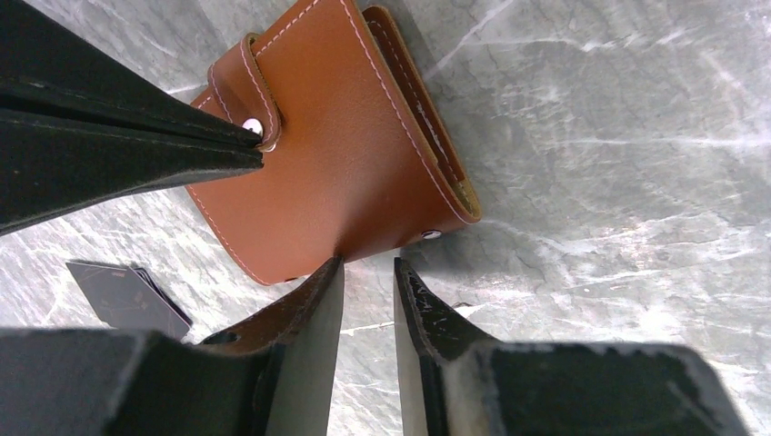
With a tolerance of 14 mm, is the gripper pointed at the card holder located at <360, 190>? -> no
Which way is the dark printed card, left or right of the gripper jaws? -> left
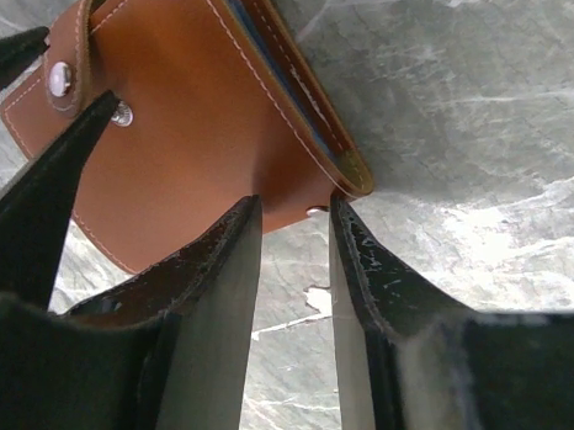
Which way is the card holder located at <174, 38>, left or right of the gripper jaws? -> left
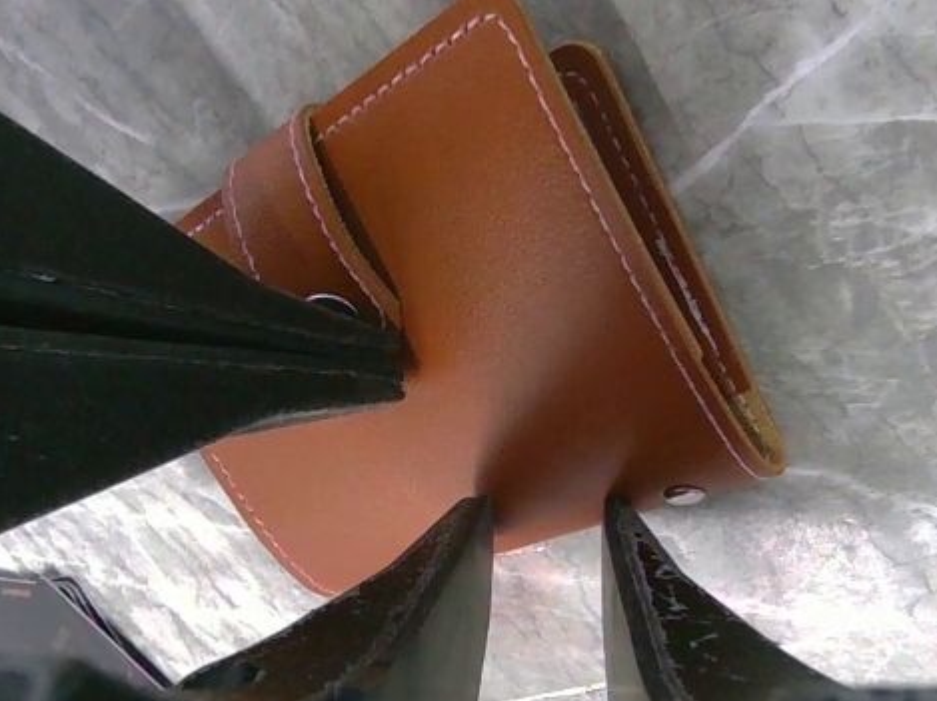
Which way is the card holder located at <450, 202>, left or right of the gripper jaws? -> left
